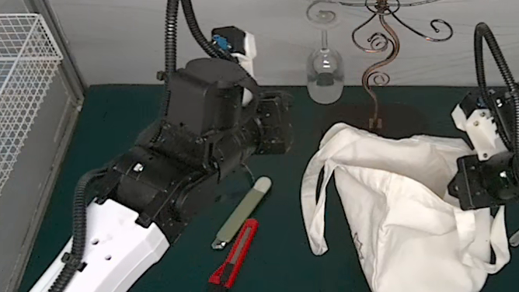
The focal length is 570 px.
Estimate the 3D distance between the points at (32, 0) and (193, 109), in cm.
73.1
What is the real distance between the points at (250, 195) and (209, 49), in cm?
49.2
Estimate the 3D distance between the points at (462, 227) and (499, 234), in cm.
15.0
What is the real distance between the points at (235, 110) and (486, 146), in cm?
34.7
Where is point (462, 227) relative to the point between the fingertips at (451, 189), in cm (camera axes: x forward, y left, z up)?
-7.6, 0.2, -4.2
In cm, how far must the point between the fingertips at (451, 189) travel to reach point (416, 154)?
9.3
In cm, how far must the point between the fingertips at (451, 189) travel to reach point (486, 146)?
10.6
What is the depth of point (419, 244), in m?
0.847
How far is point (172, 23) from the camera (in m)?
0.504
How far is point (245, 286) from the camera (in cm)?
98.0
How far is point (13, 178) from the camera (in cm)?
69.7
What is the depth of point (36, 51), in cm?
75.9
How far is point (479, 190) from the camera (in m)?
0.697
